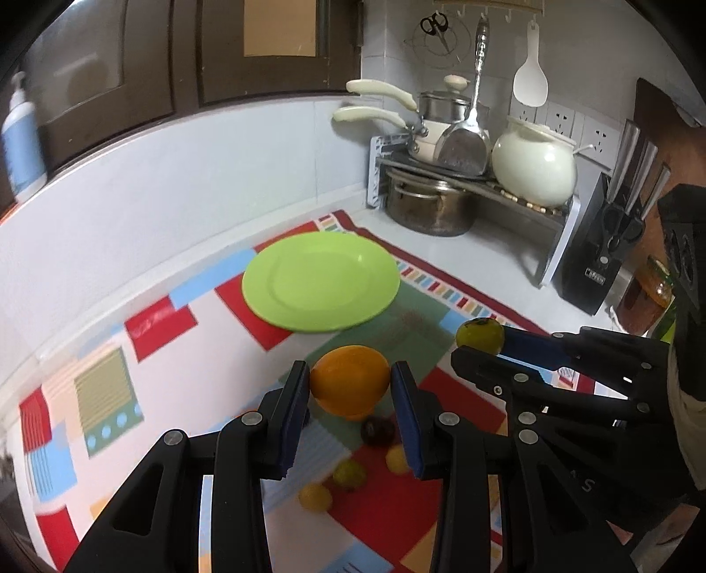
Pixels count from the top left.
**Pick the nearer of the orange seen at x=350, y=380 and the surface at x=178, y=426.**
the orange seen at x=350, y=380

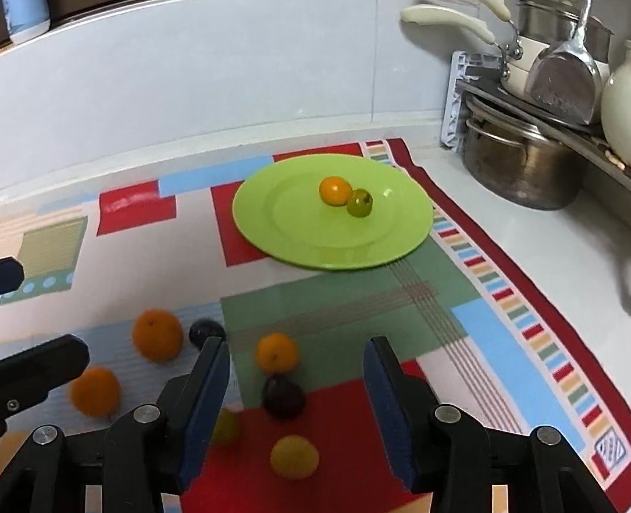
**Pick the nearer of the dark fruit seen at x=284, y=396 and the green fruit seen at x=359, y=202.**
the dark fruit

